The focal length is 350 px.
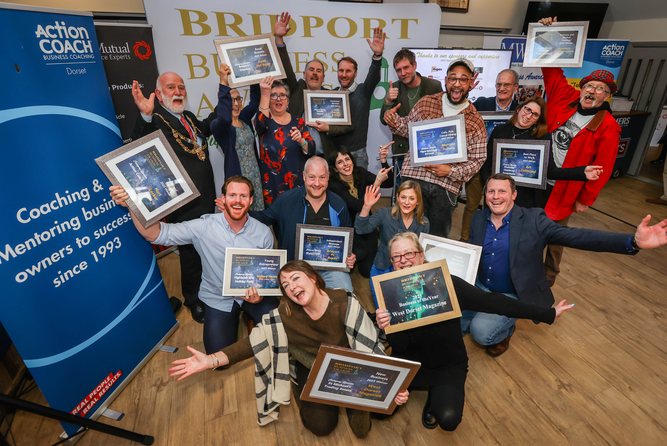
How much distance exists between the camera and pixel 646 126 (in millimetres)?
6445

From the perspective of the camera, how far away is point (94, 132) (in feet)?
7.04

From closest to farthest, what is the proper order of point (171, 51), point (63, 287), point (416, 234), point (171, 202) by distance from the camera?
1. point (63, 287)
2. point (171, 202)
3. point (416, 234)
4. point (171, 51)

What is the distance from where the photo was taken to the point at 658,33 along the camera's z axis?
19.9 feet

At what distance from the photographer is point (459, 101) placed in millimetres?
3225

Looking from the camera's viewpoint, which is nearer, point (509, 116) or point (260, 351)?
point (260, 351)

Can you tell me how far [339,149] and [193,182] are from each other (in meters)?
1.39

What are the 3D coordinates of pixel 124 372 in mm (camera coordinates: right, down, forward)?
(-1517, 1086, 2523)

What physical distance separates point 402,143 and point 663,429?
329cm

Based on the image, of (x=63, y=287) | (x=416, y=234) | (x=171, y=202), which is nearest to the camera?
(x=63, y=287)

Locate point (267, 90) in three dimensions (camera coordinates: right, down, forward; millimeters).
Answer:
(-621, -1247, 3275)

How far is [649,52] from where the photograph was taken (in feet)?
20.5

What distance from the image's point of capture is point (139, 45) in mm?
3418

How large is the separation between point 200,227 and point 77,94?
1.09 meters

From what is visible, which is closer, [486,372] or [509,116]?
[486,372]

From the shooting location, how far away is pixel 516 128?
3328 millimetres

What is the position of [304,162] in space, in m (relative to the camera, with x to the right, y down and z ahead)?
(-0.31, -0.64, 3.67)

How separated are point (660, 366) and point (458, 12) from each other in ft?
19.3

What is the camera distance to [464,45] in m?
6.40

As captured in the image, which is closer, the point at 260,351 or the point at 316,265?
the point at 260,351

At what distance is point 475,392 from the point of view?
2.50 m

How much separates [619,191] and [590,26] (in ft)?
10.2

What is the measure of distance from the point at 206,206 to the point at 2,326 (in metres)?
1.68
